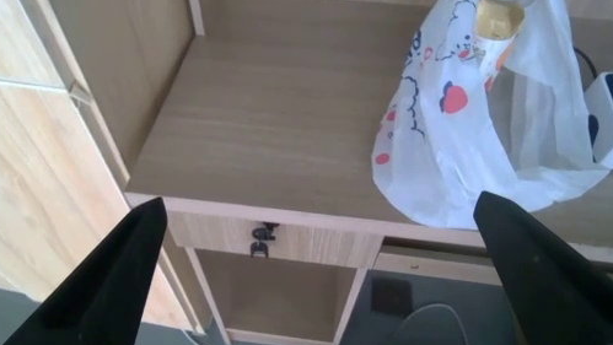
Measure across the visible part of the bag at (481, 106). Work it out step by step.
Physical size ≈ 24.7 cm
Opposite edges: (378, 133), (580, 82)
Size in the image = √((580 - 378)² + (133 - 82)²) = 208 px
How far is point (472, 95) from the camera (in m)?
0.378
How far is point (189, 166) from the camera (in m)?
0.517
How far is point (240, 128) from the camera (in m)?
0.555
